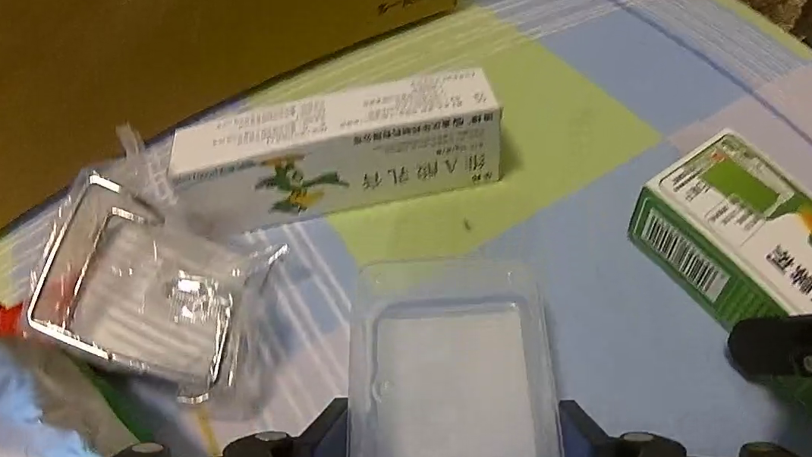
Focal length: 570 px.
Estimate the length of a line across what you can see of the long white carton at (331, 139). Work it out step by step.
Physical size ~ 4.5 cm
Endpoints: (323, 95), (346, 210)
Size in the image = sqrt((346 - 323)**2 + (210 - 95)**2) = 117 px
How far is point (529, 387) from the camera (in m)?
0.178
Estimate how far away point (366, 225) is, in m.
0.216
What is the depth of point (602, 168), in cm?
23.3
